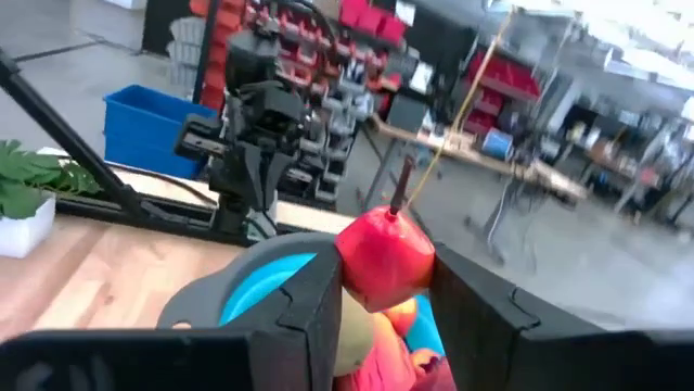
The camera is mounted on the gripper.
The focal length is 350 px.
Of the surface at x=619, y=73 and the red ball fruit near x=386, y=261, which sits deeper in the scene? the surface at x=619, y=73
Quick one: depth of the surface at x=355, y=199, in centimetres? 279.4 cm
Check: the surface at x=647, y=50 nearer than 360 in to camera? yes
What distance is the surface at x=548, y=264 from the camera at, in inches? 117.5 in
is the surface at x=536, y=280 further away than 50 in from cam yes
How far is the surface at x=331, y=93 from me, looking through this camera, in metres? 2.062 m
